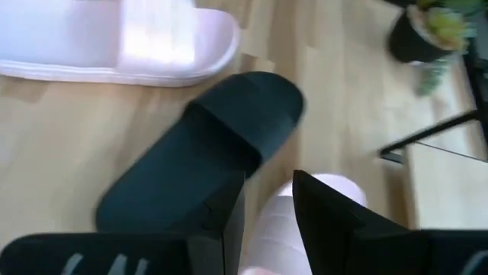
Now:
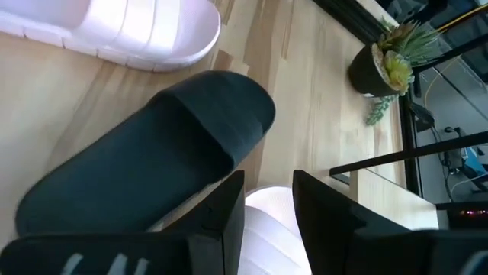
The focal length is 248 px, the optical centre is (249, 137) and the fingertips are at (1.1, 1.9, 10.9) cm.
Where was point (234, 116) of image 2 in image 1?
[259, 113]
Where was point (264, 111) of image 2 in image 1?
[293, 104]
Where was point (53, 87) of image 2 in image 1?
[108, 116]
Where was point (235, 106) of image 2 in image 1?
[259, 104]
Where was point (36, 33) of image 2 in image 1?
[89, 76]
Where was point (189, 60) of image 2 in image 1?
[213, 70]
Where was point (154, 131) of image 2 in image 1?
[189, 138]
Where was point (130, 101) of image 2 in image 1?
[169, 117]
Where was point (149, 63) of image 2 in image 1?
[179, 80]
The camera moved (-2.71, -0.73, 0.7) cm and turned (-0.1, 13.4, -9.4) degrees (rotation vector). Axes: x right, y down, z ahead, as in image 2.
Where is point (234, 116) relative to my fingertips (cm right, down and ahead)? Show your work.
Same point in image 1: (259, 113)
Lens distortion: small
Without the rotation = (259, 113) rotated by (0.1, -13.4, 9.4) degrees = (205, 109)
Shift in x = 205 - 234 = -29 px
Pixels from centre = 205 - 249 = -44 px
Depth = (focal length · move right - pixels from centre · move ahead) / shift = (248 · (-2.71) - (-44) · 0.7) / (-29) = (-672.08 - (-30.8)) / (-29) = -641.28 / (-29) = 22.1 cm
Right of the camera = (x - centre x) · depth / focal length = (234 - 249) · 22.1 / 248 = -1.3 cm
Down from the camera = (y - centre y) · depth / focal length = (116 - 137) · 22.1 / 248 = -1.9 cm
From the fingertips = (right, down, depth) - fingertips = (-1.3, -1.9, 22.1) - (1.1, 1.9, 10.9) = (-2.4, -3.8, 11.2) cm
Between the fingers? no
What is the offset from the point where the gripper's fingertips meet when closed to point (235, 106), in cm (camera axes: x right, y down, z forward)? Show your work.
Same point in image 1: (259, 104)
Lens distortion: small
Without the rotation = (259, 104) rotated by (0.1, -13.4, 9.4) degrees = (206, 100)
Shift in x = 206 - 235 = -29 px
Pixels from centre = 206 - 249 = -43 px
Depth = (focal length · move right - pixels from centre · move ahead) / shift = (248 · (-2.71) - (-43) · 0.7) / (-29) = (-672.08 - (-30.1)) / (-29) = -641.98 / (-29) = 22.1 cm
Right of the camera = (x - centre x) · depth / focal length = (235 - 249) · 22.1 / 248 = -1.2 cm
Down from the camera = (y - centre y) · depth / focal length = (106 - 137) · 22.1 / 248 = -2.8 cm
From the fingertips = (right, down, depth) - fingertips = (-1.2, -2.8, 22.1) - (1.1, 1.9, 10.9) = (-2.3, -4.7, 11.2) cm
Between the fingers? no
